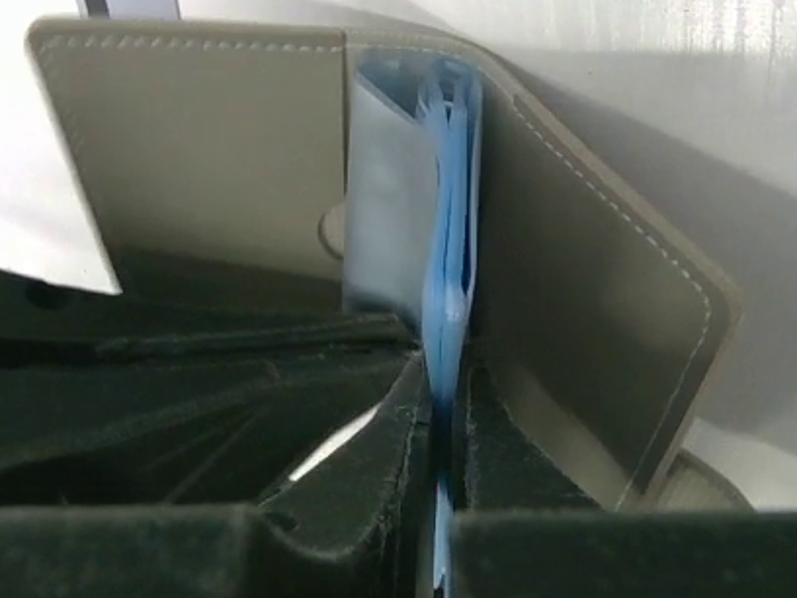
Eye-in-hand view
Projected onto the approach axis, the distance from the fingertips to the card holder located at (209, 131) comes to 40 millimetres.
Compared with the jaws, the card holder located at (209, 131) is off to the left.
